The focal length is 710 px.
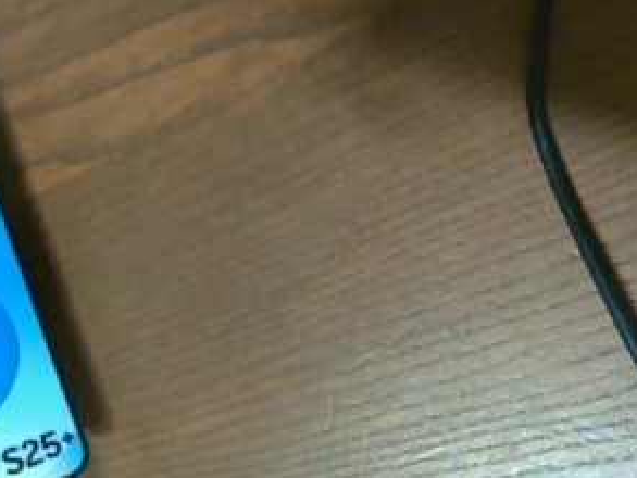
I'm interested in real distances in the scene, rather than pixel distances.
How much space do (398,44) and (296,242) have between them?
6.5 centimetres

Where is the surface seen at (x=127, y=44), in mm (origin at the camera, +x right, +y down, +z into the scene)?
(-64, -64, 236)

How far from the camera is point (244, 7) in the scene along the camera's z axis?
220mm

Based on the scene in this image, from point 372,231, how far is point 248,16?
7.7 cm

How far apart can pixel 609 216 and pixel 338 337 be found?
0.084 metres

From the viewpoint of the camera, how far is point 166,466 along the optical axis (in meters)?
0.241

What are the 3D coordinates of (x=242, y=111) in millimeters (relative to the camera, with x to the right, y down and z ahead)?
(-24, -40, 223)

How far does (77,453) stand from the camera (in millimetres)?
228

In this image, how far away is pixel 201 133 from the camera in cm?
22.8

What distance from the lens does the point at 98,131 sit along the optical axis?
0.792 ft

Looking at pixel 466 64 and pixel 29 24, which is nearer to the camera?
pixel 466 64

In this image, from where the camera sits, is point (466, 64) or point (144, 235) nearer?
point (466, 64)

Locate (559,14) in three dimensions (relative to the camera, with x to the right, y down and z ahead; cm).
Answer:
(6.3, -5.9, 19.0)

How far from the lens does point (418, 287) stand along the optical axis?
207 mm

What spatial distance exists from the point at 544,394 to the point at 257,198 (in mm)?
103

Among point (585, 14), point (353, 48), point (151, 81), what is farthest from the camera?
point (151, 81)

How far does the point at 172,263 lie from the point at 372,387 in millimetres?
78

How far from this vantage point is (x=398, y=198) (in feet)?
0.681

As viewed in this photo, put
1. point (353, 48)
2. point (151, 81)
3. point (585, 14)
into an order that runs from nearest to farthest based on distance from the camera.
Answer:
1. point (585, 14)
2. point (353, 48)
3. point (151, 81)

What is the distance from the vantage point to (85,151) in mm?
244

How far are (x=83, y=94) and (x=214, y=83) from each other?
51 mm

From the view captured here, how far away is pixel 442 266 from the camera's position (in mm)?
205

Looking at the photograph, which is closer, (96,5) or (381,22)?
(381,22)
